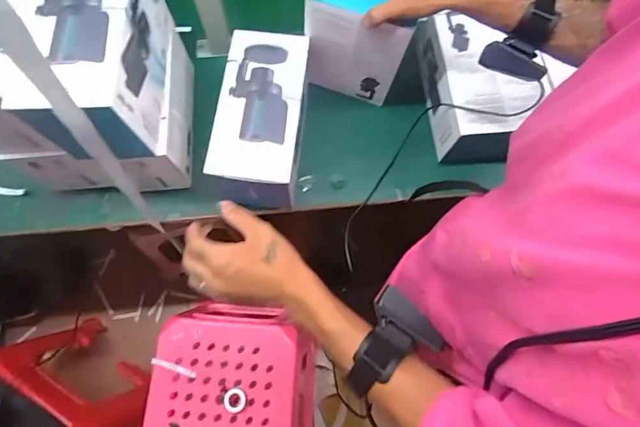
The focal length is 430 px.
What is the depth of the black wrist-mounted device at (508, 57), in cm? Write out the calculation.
Edge pixels: (482, 51), (547, 71)
Real span ≈ 8.1 cm
Span in the image = √((547 - 482)² + (71 - 51)²) = 68 px
Depth = focal length · real span / span in the image = 430 · 8.1 / 68 = 51.2 cm
